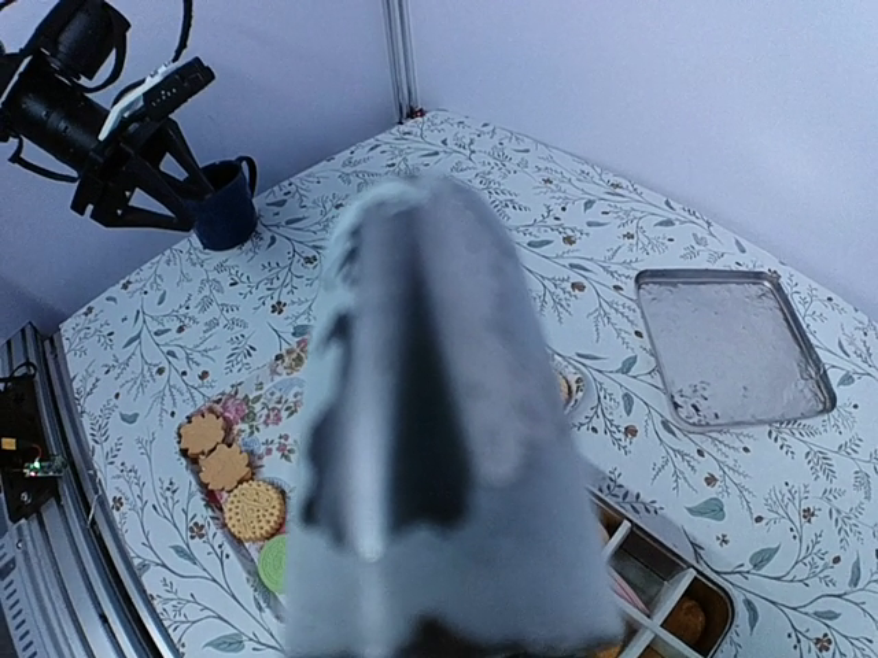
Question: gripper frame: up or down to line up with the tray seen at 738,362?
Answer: Down

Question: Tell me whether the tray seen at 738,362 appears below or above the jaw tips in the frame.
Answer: Above

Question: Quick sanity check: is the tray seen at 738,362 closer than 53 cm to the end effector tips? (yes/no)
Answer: Yes

